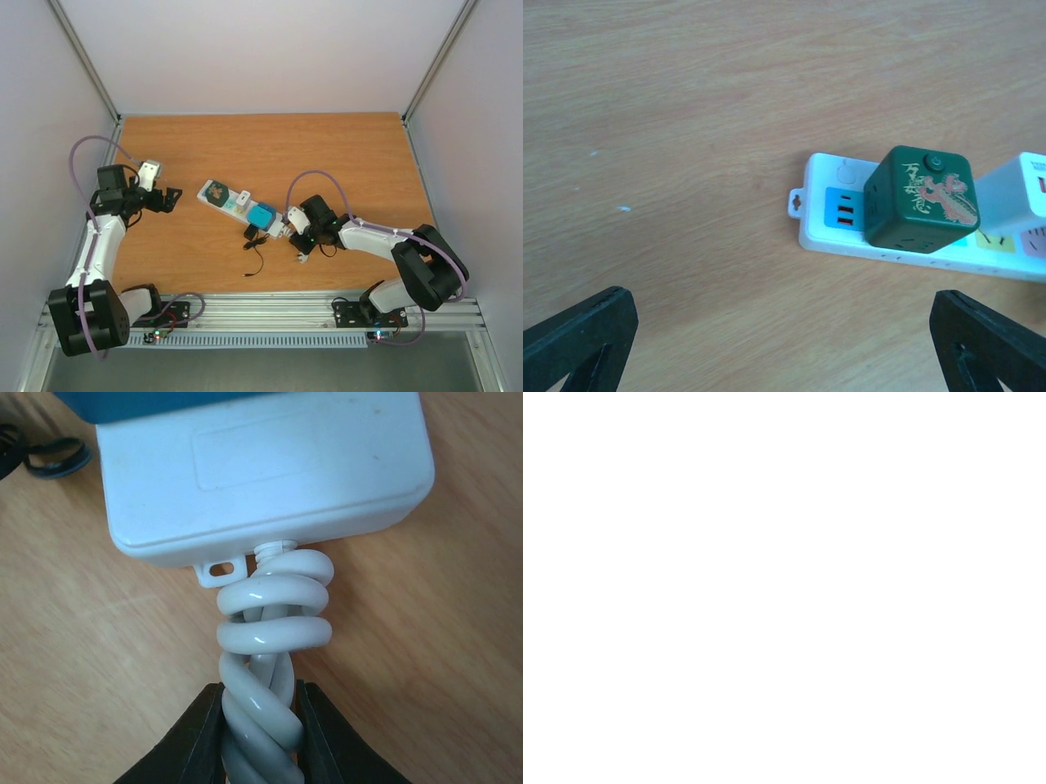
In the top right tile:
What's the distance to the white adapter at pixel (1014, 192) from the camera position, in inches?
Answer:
8.7in from the camera.
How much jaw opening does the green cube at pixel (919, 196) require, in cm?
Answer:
Probably around 7.5cm.
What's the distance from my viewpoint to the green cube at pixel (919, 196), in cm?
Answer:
The depth is 19.4cm.
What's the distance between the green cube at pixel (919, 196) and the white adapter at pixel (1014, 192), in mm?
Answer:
About 83mm.
